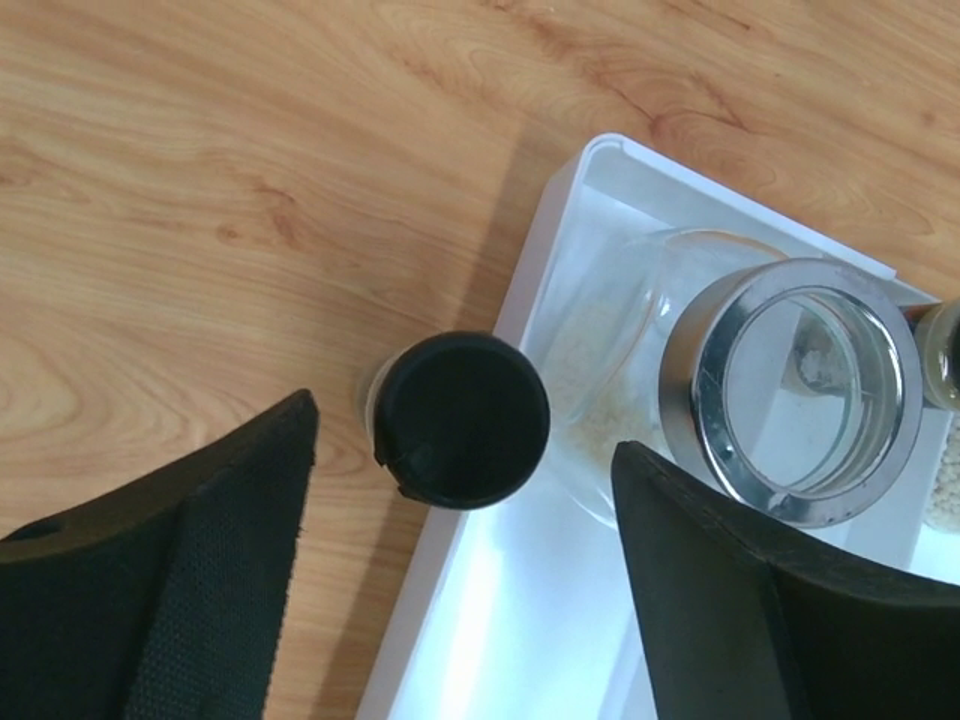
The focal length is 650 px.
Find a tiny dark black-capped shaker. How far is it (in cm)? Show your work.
Location: (455, 405)
Endpoints: (374, 449), (544, 392)
Size in the image = √((544 − 374)² + (449 − 392)²) = 179 px
True size ≈ 4.1 cm
Depth = focal length × true size / size in the image = 650 × 4.1 / 179 = 14.9 cm
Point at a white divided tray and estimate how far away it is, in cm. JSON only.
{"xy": [512, 645], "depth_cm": 25.2}
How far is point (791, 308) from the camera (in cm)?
16.6
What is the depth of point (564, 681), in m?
0.257
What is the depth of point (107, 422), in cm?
22.4
